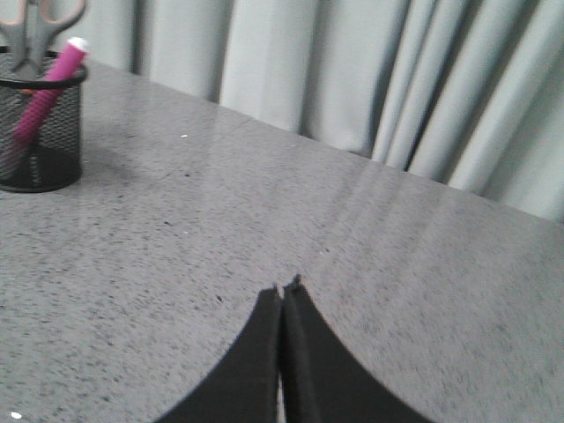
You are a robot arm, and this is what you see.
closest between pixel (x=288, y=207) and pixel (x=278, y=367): Pixel (x=278, y=367).
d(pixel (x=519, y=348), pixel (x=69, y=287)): 334 millimetres.
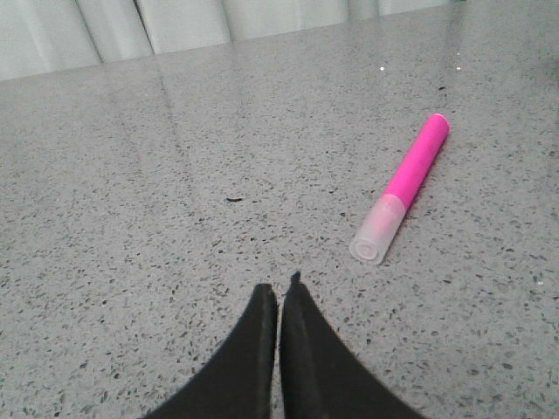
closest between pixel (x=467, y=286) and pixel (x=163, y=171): Pixel (x=467, y=286).
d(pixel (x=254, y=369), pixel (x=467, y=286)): 129 millimetres.
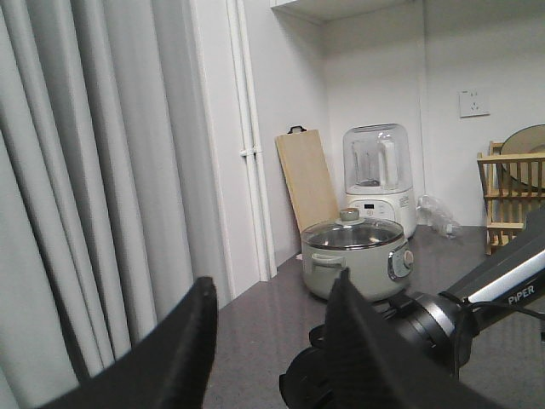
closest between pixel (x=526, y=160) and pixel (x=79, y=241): Pixel (x=79, y=241).
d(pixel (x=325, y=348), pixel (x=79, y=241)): 644 millimetres.
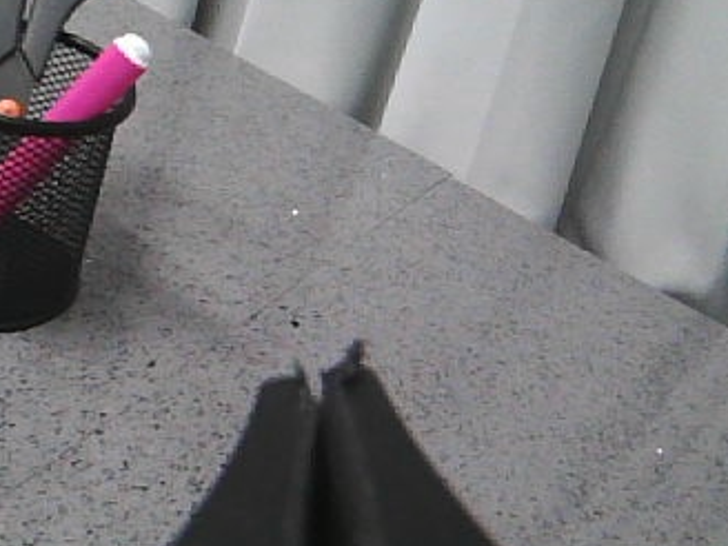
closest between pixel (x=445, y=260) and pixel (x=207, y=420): Pixel (x=207, y=420).
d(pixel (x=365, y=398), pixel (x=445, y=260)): 485 millimetres.
